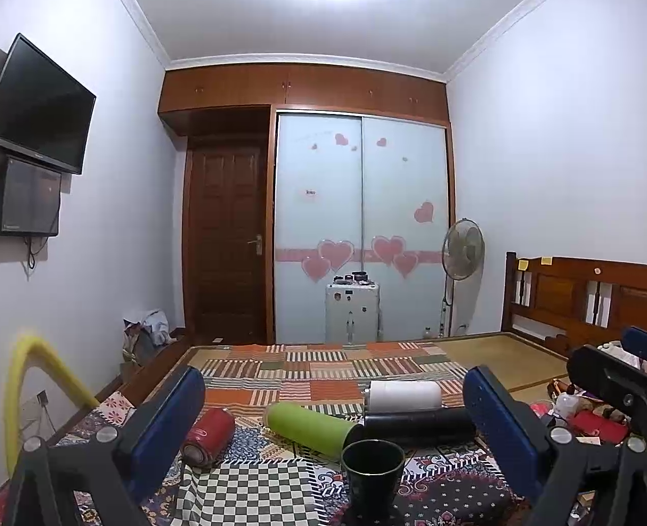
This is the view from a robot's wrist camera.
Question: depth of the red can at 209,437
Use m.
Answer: 0.388 m

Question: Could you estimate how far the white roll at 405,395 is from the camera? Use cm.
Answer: 49.4 cm

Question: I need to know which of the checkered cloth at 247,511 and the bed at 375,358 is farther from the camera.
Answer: the bed

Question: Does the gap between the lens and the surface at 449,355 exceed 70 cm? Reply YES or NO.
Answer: YES

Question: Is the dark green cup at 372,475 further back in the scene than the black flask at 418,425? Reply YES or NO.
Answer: NO

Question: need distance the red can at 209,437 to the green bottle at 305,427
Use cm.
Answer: 15.1 cm

